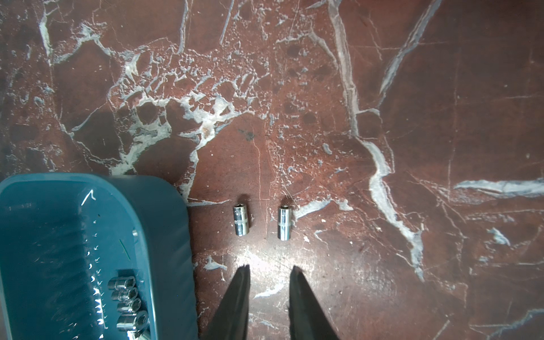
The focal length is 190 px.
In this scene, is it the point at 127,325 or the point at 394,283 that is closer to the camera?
the point at 394,283

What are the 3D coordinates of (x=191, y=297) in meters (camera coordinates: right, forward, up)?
(-0.074, 0.185, -0.118)

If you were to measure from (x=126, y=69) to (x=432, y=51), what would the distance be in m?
0.269

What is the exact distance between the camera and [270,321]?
7.37 inches

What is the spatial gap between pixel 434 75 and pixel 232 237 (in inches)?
8.07

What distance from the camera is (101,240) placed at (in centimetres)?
22.2

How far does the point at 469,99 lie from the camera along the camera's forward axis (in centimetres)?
13.4

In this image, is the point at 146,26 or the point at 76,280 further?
the point at 76,280

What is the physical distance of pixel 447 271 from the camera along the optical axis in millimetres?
148

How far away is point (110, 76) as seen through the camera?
19.9cm

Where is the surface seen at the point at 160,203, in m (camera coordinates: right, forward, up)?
(-0.088, 0.156, -0.028)

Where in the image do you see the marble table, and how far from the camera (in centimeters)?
(383, 88), 14.5 centimeters

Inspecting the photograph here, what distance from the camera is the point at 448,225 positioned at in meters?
0.145

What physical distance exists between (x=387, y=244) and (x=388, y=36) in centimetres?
15.1

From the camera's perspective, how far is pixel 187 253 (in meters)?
0.184

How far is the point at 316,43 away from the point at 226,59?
0.254 ft

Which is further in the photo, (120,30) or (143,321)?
(143,321)

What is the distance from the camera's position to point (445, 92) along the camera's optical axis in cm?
13.6
